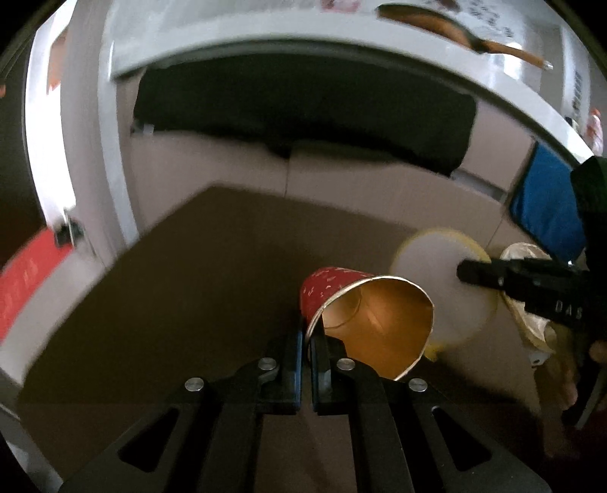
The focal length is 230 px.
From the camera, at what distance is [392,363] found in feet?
0.364

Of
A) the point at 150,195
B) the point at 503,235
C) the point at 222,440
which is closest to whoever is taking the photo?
the point at 222,440

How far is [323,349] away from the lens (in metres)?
0.079

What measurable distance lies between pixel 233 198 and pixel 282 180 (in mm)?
102

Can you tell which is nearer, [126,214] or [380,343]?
[380,343]

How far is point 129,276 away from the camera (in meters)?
0.217

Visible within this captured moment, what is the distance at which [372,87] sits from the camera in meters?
0.274

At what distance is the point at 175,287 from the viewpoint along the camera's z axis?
0.721 feet

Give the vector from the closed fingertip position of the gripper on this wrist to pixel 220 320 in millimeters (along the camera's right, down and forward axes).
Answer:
(-76, 25, 69)

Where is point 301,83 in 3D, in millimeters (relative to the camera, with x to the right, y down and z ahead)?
(-4, -267, 291)

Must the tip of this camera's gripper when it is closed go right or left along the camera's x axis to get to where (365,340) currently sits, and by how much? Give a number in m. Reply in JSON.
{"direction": "right", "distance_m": 0.037}

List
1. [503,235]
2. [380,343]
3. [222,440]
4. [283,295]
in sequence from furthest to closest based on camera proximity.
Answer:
[503,235]
[283,295]
[380,343]
[222,440]

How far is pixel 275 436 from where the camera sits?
12.8 centimetres

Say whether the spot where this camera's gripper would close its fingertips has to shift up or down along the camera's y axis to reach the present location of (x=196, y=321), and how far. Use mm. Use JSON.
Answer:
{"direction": "down", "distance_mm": 26}

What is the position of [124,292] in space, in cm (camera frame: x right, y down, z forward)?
(-19.8, 4.0, 19.8)

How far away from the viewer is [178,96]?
32.5cm

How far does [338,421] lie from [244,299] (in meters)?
0.144

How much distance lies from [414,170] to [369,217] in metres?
0.122

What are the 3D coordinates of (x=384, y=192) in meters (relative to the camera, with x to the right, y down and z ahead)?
(0.144, -0.114, 0.393)

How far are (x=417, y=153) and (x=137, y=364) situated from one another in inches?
17.97

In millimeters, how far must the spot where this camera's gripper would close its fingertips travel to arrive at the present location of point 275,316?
90

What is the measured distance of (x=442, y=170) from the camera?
34.3 cm

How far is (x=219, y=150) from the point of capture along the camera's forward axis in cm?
41.5

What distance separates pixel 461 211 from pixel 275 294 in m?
0.377

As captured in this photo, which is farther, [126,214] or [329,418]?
[126,214]

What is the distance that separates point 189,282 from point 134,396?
13.5 centimetres
